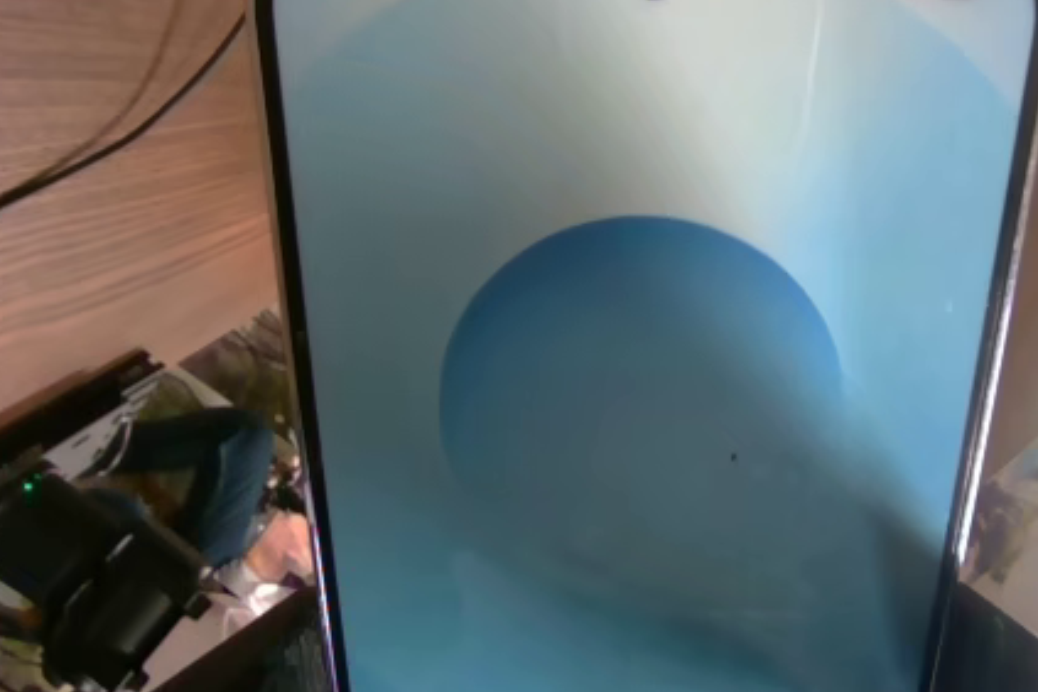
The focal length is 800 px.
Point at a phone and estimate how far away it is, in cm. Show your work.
Position in the image: (649, 128)
Endpoints: (290, 346), (997, 346)
Span in the image = 997 - 290 = 707 px
True span ≈ 7.0 cm
Distance = focal length · true span / span in the image = 800 · 7.0 / 707 = 7.9 cm
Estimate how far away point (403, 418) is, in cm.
8.3
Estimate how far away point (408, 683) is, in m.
0.09
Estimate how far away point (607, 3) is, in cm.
6.9
